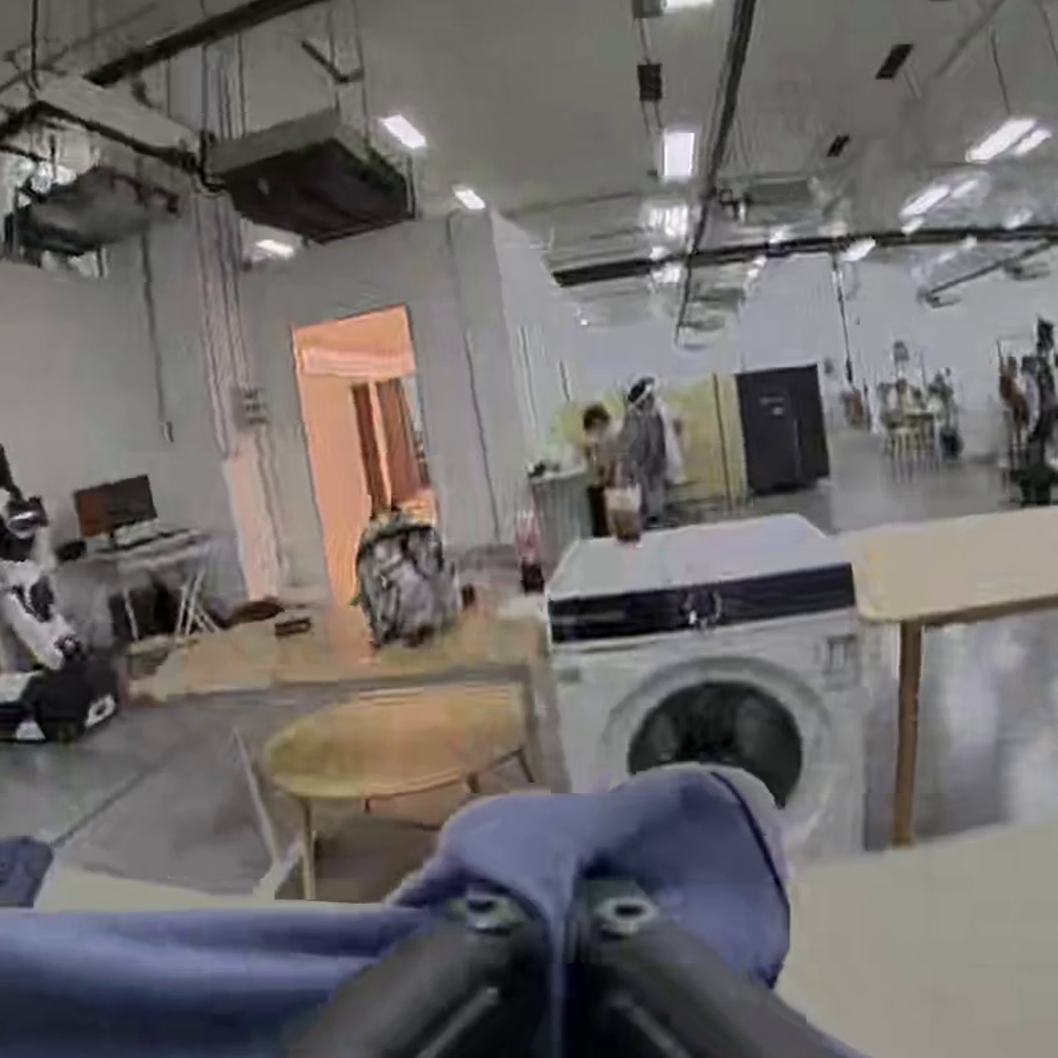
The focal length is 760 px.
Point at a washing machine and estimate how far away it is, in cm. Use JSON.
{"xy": [705, 640], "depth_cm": 136.0}
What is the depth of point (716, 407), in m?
7.432
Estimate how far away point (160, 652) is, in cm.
505.2
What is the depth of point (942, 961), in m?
0.646
